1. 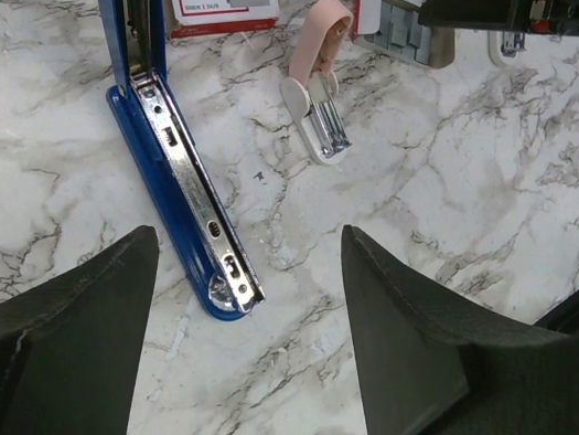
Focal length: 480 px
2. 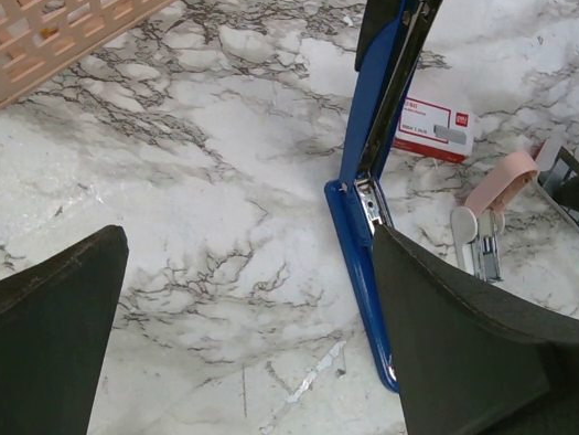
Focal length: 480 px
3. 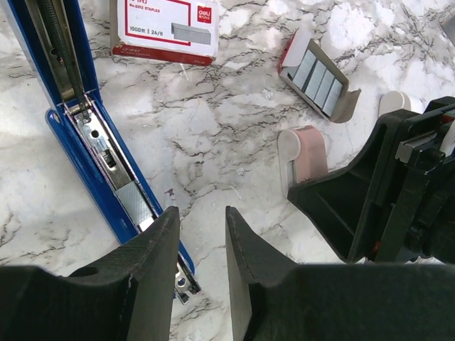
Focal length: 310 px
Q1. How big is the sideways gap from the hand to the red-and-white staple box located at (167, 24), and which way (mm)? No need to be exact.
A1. 23 mm left

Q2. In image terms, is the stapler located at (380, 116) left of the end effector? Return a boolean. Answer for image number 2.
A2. False

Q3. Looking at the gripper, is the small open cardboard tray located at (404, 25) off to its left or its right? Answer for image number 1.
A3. Right

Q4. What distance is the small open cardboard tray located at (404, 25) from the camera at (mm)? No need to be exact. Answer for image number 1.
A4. 350 mm

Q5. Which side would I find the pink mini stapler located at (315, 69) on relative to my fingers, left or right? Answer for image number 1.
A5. Right

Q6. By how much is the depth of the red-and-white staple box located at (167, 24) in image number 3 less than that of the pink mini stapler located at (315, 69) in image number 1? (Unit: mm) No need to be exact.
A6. 101 mm

